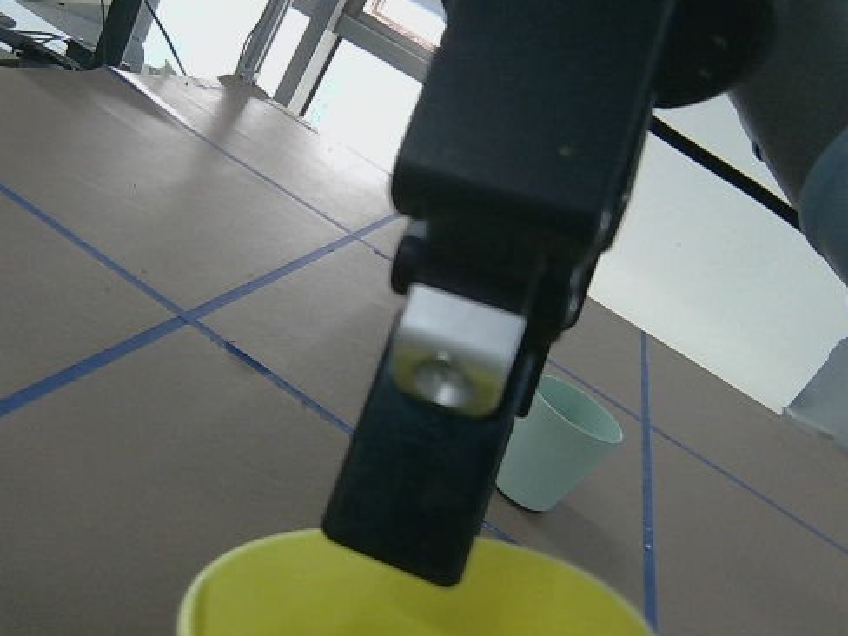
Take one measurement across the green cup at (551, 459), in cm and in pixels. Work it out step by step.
Real size: about 10.0 cm
Endpoints: (523, 505), (589, 397)
Size in pixels = sqrt((589 - 523)^2 + (505 - 397)^2) = 127 px
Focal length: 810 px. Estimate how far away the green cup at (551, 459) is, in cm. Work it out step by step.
Depth = focal length * real size / size in pixels = 810 * 10.0 / 127 = 63.8 cm
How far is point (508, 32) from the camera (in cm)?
11.6
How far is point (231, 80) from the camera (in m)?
1.330
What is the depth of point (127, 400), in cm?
49.4
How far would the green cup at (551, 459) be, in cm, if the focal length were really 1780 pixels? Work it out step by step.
Depth = focal length * real size / size in pixels = 1780 * 10.0 / 127 = 140.2 cm
